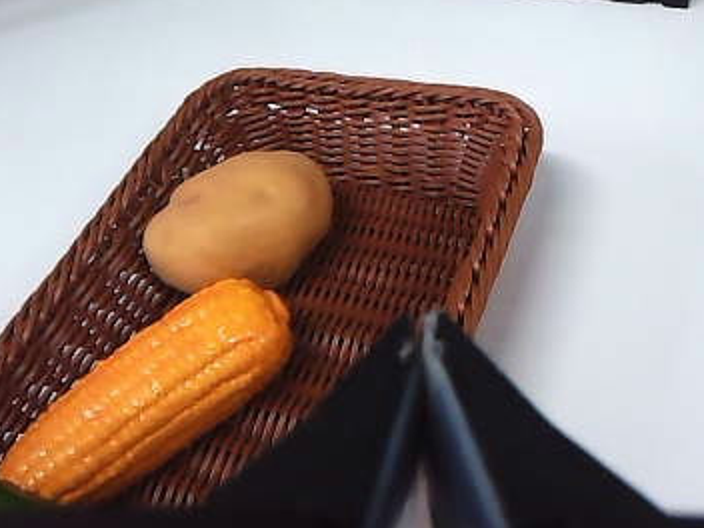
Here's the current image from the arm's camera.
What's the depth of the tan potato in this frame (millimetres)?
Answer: The image puts the tan potato at a depth of 401 millimetres.
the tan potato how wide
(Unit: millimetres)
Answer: The tan potato measures 59 millimetres across.
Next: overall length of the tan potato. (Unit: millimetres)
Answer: The physical length of the tan potato comes to roughly 85 millimetres.
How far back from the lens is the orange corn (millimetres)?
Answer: The distance from the camera to the orange corn is 359 millimetres.
